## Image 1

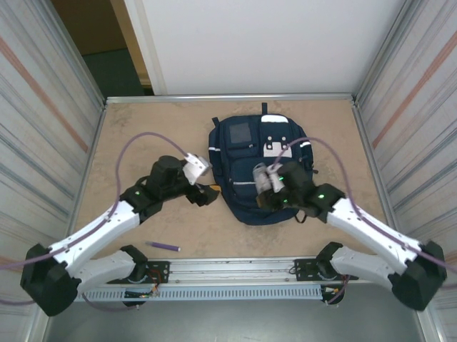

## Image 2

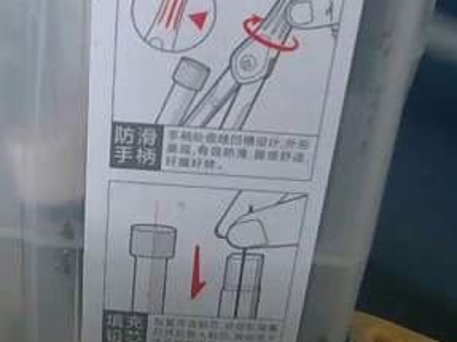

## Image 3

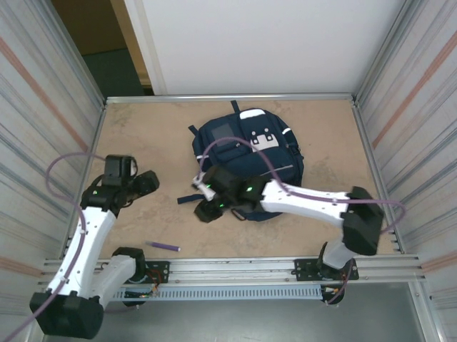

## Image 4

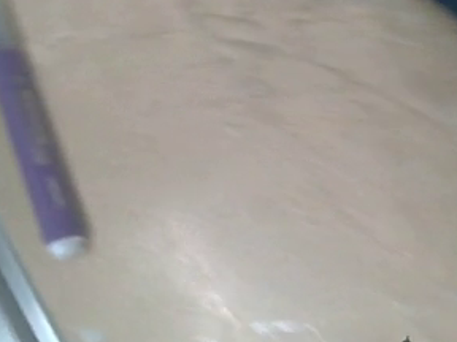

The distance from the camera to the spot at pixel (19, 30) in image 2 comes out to 0.06 meters.
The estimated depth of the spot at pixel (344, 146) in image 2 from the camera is 0.07 meters.
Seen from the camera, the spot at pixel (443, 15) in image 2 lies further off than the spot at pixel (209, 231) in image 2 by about 0.09 meters.
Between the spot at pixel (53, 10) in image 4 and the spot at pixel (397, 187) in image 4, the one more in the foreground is the spot at pixel (397, 187) in image 4.
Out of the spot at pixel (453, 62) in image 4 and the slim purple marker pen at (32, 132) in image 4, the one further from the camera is the slim purple marker pen at (32, 132) in image 4.
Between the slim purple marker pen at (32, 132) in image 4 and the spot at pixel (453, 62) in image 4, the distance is 0.17 meters.
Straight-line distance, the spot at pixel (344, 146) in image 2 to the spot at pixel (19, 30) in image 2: 0.03 meters.
